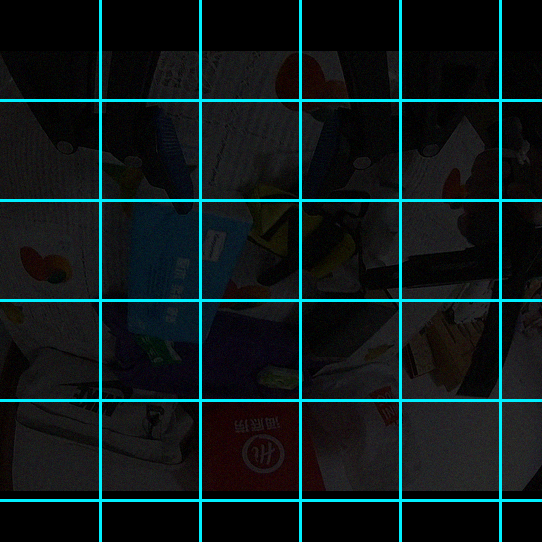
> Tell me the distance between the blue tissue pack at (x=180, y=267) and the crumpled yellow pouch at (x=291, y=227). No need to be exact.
around 97 millimetres
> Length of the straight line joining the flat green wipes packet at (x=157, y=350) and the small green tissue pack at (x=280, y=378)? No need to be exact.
around 223 millimetres
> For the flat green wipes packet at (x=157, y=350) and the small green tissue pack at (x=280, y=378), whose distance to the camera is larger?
the small green tissue pack
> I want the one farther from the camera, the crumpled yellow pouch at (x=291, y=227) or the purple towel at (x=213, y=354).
the purple towel
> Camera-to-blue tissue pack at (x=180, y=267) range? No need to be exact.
around 178 millimetres
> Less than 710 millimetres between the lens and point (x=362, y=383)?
yes
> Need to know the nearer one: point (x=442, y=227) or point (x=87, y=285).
point (x=87, y=285)
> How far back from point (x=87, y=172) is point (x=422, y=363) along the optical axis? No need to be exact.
around 633 millimetres
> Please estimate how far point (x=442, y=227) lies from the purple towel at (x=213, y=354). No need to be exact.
around 409 millimetres
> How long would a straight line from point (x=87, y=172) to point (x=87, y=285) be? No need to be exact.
around 143 millimetres
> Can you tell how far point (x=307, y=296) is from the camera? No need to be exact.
around 325 millimetres
